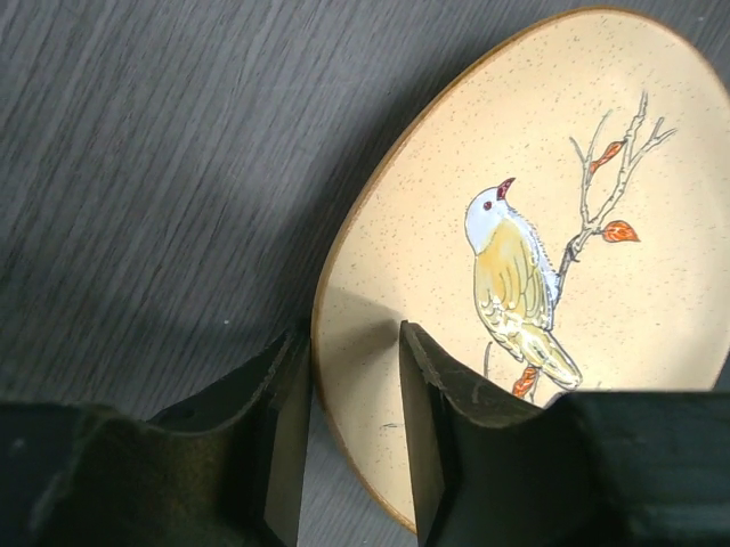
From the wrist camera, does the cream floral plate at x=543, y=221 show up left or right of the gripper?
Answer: Hmm, right.
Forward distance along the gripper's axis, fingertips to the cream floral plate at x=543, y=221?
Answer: 4.3 cm forward.
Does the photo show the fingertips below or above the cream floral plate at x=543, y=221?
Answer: In the photo, the fingertips are below the cream floral plate at x=543, y=221.
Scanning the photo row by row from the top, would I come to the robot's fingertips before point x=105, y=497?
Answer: Yes.
